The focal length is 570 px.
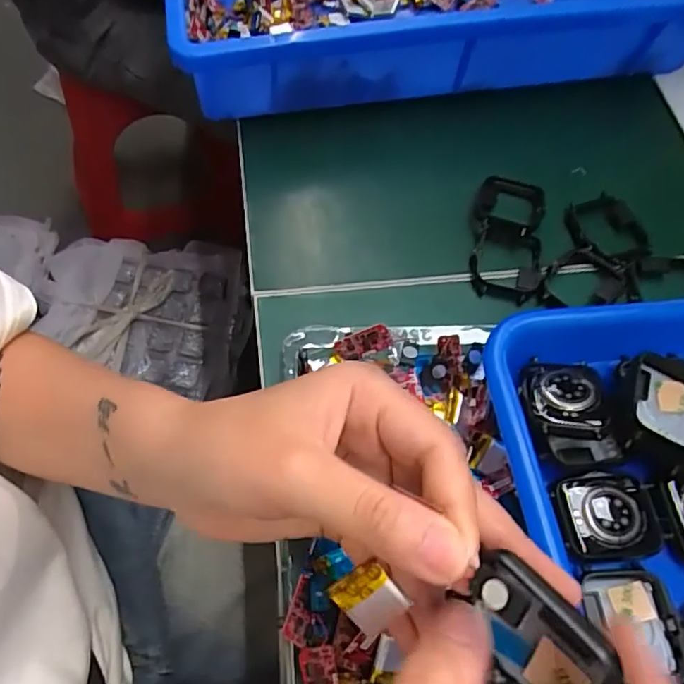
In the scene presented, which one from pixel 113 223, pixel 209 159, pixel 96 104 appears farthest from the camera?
pixel 209 159

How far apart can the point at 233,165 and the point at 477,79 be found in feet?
4.056

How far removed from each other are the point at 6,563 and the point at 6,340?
0.124 m

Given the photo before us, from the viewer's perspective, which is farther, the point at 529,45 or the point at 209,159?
the point at 209,159

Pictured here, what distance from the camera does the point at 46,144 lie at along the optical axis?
1.432 m

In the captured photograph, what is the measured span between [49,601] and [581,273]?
34.9cm

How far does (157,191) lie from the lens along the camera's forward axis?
5.313ft

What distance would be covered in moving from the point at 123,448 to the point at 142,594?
0.598ft

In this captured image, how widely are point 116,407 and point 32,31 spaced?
3.010ft

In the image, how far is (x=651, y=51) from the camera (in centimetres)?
40.9

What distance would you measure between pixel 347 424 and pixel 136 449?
0.086 meters

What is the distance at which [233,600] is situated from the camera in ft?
1.214

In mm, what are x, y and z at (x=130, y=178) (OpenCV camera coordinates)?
(-628, -477, 1616)

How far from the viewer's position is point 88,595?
12.81 inches

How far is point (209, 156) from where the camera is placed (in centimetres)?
152.0

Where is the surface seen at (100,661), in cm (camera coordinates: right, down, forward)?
(-14.5, 19.1, 31.5)

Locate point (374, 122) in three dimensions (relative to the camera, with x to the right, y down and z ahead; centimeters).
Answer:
(2.0, -15.7, 42.0)

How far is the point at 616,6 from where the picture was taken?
36.8cm

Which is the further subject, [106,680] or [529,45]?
[529,45]

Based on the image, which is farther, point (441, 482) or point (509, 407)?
point (509, 407)

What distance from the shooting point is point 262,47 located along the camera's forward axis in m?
0.341

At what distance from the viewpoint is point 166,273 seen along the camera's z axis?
974 mm

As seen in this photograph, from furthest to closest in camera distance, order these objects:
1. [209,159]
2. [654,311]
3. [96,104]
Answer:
[209,159]
[96,104]
[654,311]
